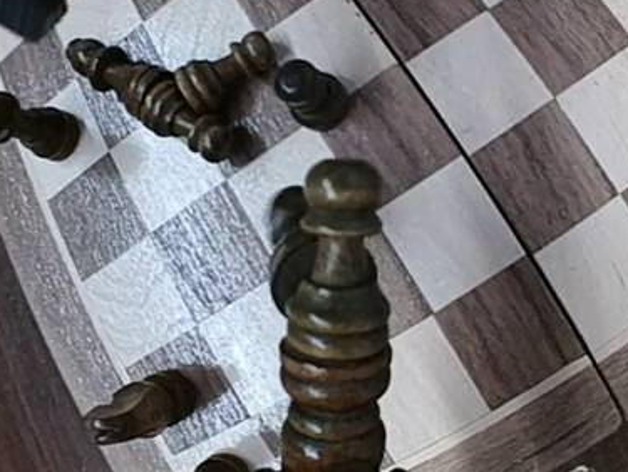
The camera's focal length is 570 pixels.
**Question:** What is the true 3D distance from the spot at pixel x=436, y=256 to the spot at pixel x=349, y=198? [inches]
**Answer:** 3.0 inches

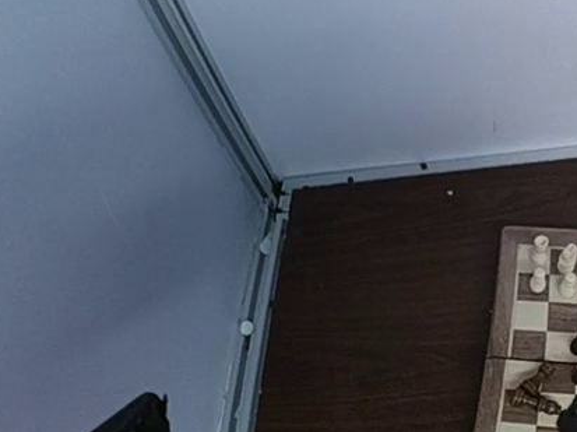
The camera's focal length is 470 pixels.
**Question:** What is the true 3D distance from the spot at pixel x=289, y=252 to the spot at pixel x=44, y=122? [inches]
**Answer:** 12.8 inches

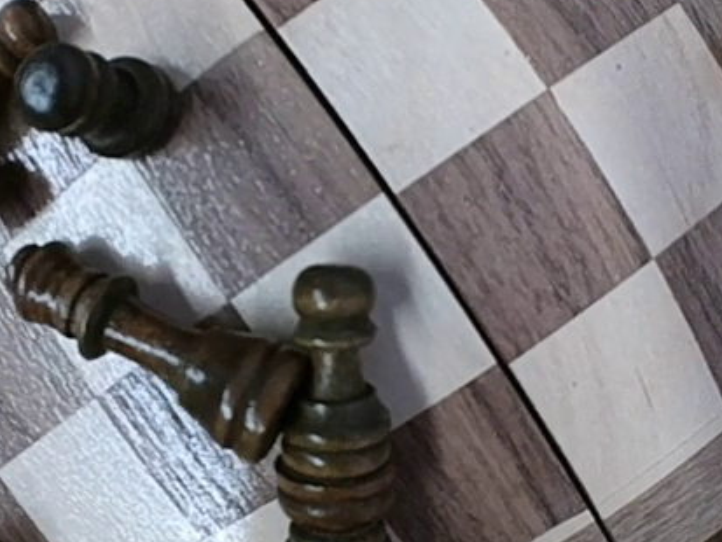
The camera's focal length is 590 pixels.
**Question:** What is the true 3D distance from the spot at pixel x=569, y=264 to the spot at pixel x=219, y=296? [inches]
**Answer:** 2.1 inches

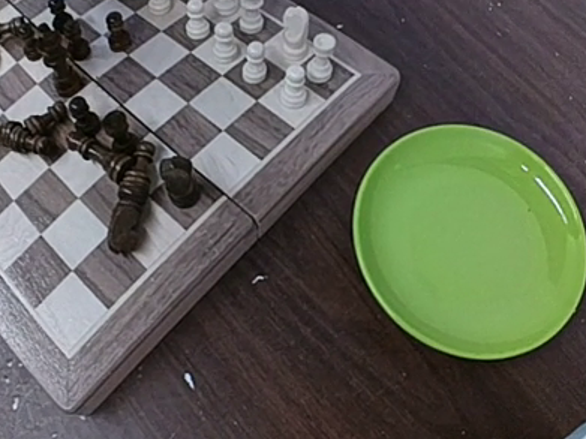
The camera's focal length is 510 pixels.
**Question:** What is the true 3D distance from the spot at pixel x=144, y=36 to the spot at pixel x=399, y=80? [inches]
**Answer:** 6.9 inches

